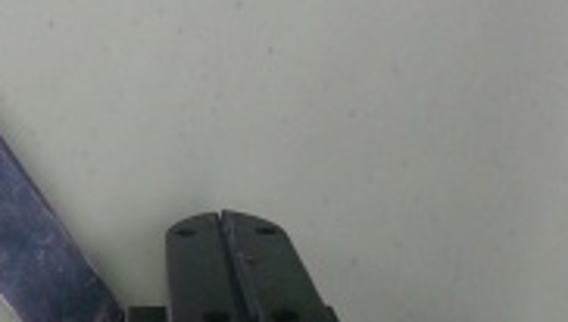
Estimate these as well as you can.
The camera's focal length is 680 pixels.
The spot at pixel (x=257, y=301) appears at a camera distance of 3 in.
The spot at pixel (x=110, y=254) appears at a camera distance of 4 in.
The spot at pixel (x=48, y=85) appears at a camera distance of 4 in.
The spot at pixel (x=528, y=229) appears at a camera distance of 5 in.
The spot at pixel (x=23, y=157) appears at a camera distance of 4 in.
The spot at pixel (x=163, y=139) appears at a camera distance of 5 in.
